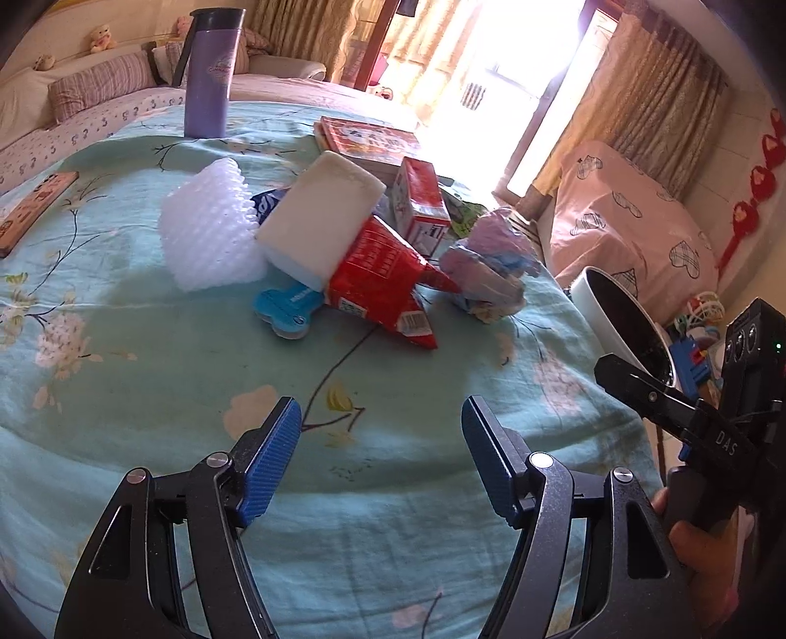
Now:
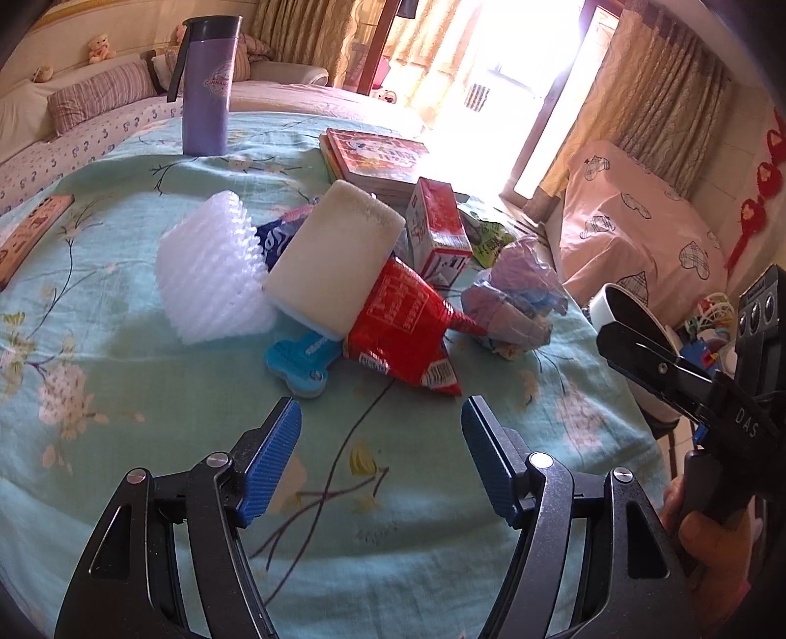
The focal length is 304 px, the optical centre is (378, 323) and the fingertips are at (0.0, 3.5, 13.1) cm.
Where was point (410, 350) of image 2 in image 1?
[386, 295]
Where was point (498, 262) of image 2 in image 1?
[474, 229]
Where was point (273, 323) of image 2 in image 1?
[263, 272]
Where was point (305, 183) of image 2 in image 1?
[299, 164]
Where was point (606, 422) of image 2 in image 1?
[586, 390]
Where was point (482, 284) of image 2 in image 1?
[457, 247]
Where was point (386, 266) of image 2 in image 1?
[366, 222]
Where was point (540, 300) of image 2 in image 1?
[513, 262]
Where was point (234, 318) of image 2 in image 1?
[227, 265]
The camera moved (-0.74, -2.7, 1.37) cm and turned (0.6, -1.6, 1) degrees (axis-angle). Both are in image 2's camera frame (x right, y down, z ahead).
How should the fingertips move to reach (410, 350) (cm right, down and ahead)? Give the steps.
In image 1: (386, 295)
Lens distortion: small
With the camera's turn undone = (386, 295) rotated by (-0.6, 1.6, -1) degrees = (394, 298)
Disparity in y = 298 - 350 = -52 px
Pixels from centre = 298 - 323 = -25 px
Depth = (focal length * move down - pixels from centre * move ahead) / disparity = (304 * (-2.7) - (-25) * 1.37) / (-52) = (-820.8 - (-34.25)) / (-52) = -786.55 / (-52) = 15.1 cm
Right of the camera = (x - centre x) * depth / focal length = (410 - 378) * 15.1 / 304 = 1.6 cm
Down from the camera = (y - centre y) * depth / focal length = (350 - 323) * 15.1 / 304 = 1.3 cm
Offset = (right, down, depth) - fingertips = (1.6, 1.3, 15.1) - (0.0, 3.5, 13.1) = (1.6, -2.2, 2.0) cm
Between the fingers? no
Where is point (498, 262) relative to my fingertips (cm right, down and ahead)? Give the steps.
In image 1: (474, 229)
Lens distortion: too large to triangulate
Depth ≈ 19.7 cm
Right of the camera ≈ 8.4 cm
Down from the camera ≈ -4.2 cm
Offset = (right, down, depth) - fingertips = (8.4, -4.2, 19.7) - (0.0, 3.5, 13.1) = (8.4, -7.7, 6.6) cm
Between the fingers? no
